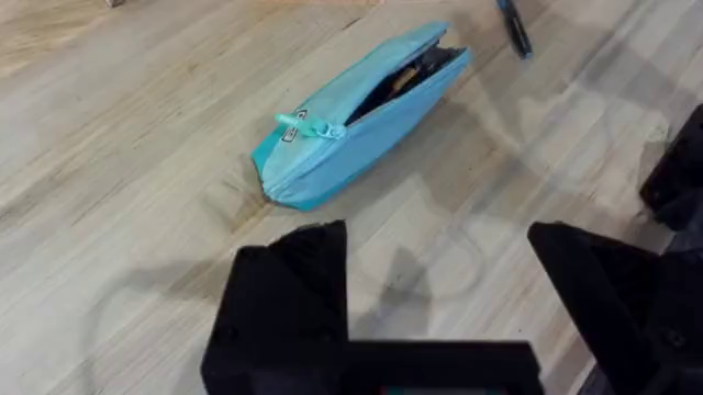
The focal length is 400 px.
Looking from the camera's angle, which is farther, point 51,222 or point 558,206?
point 558,206

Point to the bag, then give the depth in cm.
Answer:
(357, 110), 33.0 cm

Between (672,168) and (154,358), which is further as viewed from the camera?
(672,168)

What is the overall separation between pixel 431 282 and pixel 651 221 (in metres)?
0.310

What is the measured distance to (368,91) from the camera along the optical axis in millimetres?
313

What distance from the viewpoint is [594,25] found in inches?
21.18

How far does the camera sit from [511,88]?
47.8 centimetres

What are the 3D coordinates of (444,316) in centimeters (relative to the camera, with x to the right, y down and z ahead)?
(9.5, 11.4, 39.5)

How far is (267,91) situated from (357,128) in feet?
0.447

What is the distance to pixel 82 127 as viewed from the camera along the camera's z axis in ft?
1.136

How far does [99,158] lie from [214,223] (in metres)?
0.111

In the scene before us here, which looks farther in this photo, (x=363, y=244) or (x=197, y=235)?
(x=363, y=244)

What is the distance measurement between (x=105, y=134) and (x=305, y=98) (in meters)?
0.184

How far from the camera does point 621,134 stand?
1.668 ft

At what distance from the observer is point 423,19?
46.6 cm

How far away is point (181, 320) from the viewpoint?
1.095 ft

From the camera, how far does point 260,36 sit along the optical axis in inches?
16.07

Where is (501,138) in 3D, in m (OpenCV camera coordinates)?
(0.175, -0.072, 0.459)
